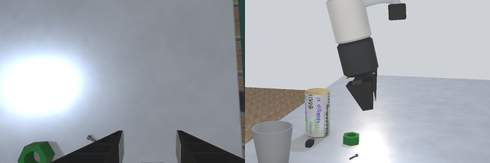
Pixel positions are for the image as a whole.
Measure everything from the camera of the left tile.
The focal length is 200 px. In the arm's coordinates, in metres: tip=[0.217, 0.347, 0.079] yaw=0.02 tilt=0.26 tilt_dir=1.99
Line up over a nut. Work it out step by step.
Nut: at (30, 159)
Where the gripper would land: (160, 111)
Gap right in the image ≈ -0.190 m
Gap up in the image ≈ -0.070 m
Image right, in the arm's axes = (cos(yaw), sin(yaw)) = (cos(0.02), sin(0.02)) = (1.000, 0.020)
Image up, in the arm's axes = (-sin(yaw), cos(yaw)) = (-0.020, 1.000)
Move = gap right · image right + gap up · image up = -0.190 · (1.000, 0.020) + (-0.070) · (-0.020, 1.000) = (-0.189, -0.074) m
Goal = tip + move = (0.217, 0.347) + (-0.189, -0.074) = (0.028, 0.273) m
Distance to move = √((-0.189)² + (-0.074)²) = 0.203 m
Lined up before the move (within 0.02 m)? 0.203 ≥ 0.02, so no
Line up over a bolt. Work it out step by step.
Bolt: at (91, 138)
Where the gripper would land: (160, 111)
Gap right in the image ≈ -0.101 m
Gap up in the image ≈ -0.040 m
Image right, in the arm's axes = (cos(yaw), sin(yaw)) = (cos(0.02), sin(0.02)) = (1.000, 0.020)
Image up, in the arm's axes = (-sin(yaw), cos(yaw)) = (-0.020, 1.000)
Move = gap right · image right + gap up · image up = -0.101 · (1.000, 0.020) + (-0.040) · (-0.020, 1.000) = (-0.100, -0.042) m
Goal = tip + move = (0.217, 0.347) + (-0.100, -0.042) = (0.117, 0.305) m
Distance to move = √((-0.100)² + (-0.042)²) = 0.108 m
Lined up before the move (within 0.02 m)? 0.108 ≥ 0.02, so no
